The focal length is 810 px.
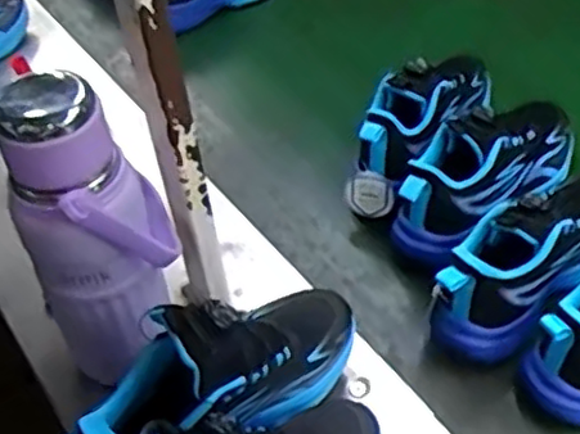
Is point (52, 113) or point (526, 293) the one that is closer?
point (52, 113)

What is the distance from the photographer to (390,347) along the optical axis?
2.261 feet

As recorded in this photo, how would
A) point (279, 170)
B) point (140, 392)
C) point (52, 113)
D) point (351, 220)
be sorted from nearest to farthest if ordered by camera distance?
point (52, 113) < point (140, 392) < point (351, 220) < point (279, 170)

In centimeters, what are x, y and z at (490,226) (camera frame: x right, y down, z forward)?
(16.4, 0.8, 65.5)

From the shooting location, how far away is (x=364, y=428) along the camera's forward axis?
55.0 cm

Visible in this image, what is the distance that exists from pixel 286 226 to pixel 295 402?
0.250 meters

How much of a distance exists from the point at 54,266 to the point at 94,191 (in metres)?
0.077

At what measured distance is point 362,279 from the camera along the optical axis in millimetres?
751

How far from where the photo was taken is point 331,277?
0.764 metres

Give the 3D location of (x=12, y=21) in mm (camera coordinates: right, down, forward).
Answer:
(-354, -249, 1046)

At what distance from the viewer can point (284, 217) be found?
2.786 ft

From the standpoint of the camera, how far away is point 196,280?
664 millimetres

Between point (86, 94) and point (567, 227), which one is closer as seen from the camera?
point (86, 94)

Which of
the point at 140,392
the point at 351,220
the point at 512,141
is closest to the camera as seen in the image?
the point at 140,392

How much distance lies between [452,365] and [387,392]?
37.0cm

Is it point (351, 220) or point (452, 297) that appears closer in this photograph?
point (452, 297)

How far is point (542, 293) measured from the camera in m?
0.648

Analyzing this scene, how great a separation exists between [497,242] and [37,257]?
0.363 meters

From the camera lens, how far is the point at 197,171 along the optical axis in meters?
0.573

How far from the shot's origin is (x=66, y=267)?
1.850ft

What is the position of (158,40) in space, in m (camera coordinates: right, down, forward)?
(-0.079, -0.107, 0.495)

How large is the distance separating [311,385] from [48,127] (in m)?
0.270

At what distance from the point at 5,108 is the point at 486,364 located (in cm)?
41.5
